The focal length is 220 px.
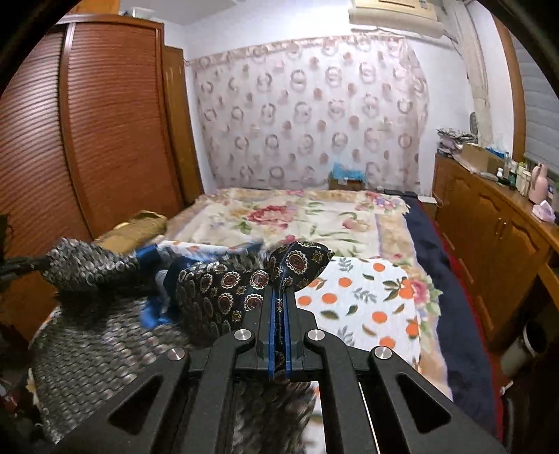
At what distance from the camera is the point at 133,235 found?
1.416 feet

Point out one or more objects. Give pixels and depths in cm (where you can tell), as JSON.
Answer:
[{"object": "orange-print cloth", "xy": [367, 300]}, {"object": "bed", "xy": [300, 216], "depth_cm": 111.3}]

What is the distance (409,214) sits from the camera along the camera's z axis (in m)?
1.042

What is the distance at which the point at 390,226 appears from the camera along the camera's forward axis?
3.127 ft

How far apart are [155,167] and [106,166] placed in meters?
0.363

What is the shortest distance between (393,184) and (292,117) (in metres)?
1.121

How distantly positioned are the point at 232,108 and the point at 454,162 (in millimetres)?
2077

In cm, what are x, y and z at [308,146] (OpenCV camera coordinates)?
(30.9, -87.3, 189.9)

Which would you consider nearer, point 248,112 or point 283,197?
point 283,197

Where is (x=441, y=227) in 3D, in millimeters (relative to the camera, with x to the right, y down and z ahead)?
(1484, -126, 1563)

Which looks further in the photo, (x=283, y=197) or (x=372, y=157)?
(x=372, y=157)

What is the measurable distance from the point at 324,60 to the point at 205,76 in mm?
1217

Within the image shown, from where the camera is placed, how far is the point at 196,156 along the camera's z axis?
7.107 feet

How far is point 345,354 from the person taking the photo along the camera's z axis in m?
0.069

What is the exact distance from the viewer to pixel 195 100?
1.920 m

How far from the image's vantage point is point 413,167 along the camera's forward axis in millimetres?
1662

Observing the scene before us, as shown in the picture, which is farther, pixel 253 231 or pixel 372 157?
pixel 372 157

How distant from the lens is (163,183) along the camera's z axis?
1.222 m
